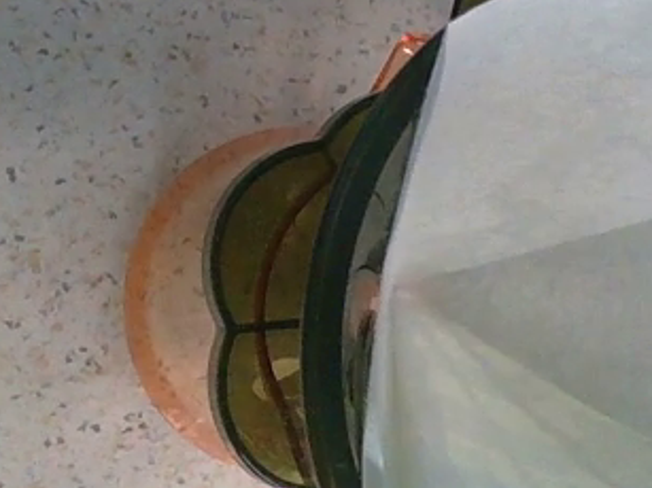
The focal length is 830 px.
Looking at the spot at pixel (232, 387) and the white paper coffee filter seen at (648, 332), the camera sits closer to the white paper coffee filter seen at (648, 332).
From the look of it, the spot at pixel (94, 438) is 246 mm from the camera.
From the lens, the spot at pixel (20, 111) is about 240 mm away.
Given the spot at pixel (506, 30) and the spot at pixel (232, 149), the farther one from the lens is the spot at pixel (232, 149).
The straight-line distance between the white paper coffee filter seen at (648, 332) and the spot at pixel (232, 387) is 85 mm.
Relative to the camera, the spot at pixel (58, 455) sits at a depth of 242 mm.
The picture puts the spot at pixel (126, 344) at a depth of 249 mm.
